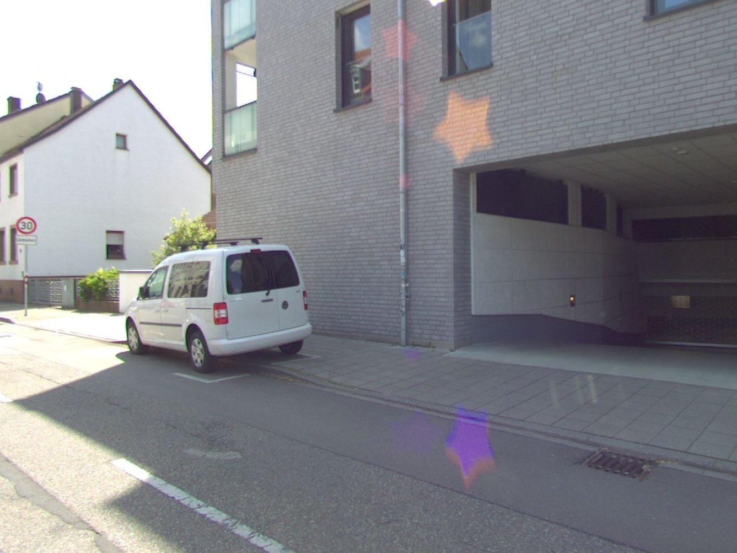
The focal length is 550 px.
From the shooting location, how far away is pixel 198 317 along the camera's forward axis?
8.23 meters

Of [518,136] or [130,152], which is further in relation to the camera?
[130,152]

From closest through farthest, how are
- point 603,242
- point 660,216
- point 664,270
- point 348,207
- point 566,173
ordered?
1. point 348,207
2. point 566,173
3. point 603,242
4. point 660,216
5. point 664,270

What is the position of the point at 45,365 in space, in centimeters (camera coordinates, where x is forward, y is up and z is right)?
(933, -140, -522)

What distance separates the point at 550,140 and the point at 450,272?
2625mm

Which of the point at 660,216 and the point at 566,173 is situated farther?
the point at 660,216

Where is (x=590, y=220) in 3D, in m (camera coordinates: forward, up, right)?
(13.43, 1.35, 5.57)

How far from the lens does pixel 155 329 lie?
9421 millimetres

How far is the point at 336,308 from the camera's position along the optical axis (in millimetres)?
11163

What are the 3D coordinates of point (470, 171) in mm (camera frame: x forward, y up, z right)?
(9461, 1776, 1795)

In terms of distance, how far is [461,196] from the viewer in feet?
30.4

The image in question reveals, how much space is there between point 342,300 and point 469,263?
2.86m

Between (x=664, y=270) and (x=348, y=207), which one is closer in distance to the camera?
(x=348, y=207)

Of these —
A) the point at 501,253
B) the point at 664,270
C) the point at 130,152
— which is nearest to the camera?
the point at 501,253

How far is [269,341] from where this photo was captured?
26.8 ft

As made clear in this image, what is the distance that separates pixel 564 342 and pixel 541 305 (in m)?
0.95

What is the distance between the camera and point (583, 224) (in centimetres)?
1296

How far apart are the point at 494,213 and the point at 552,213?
8.62 ft

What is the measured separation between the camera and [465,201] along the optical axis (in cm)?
934

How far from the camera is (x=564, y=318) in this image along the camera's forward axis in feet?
40.0

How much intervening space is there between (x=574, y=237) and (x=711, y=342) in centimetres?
1326

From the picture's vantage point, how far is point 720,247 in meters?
19.0

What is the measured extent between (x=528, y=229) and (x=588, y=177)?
2.58m
